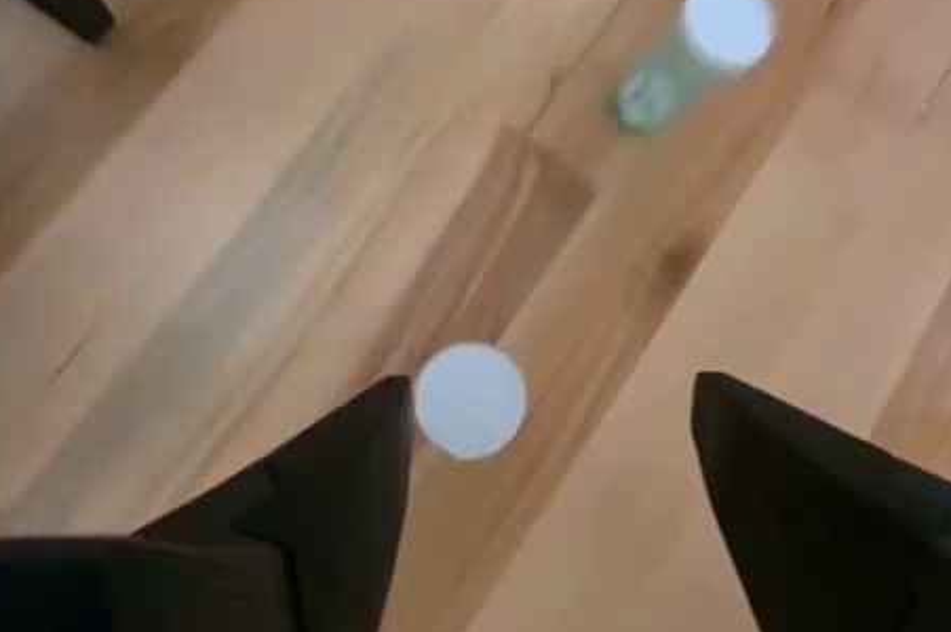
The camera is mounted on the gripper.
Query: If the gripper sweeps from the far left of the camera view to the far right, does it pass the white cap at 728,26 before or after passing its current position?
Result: after
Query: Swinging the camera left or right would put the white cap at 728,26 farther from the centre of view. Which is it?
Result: left
